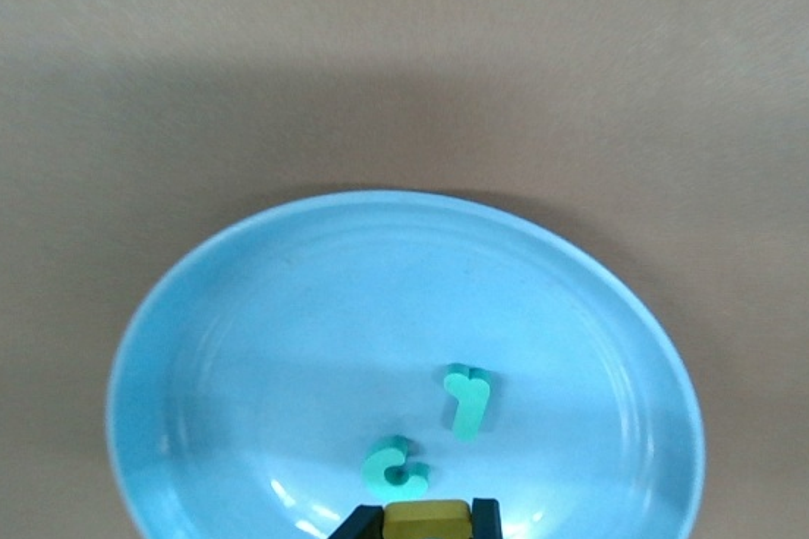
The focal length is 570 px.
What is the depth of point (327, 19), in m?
0.158
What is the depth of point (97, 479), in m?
0.228
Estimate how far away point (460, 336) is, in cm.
19.1
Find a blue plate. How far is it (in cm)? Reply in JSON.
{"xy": [299, 340], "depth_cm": 19.4}
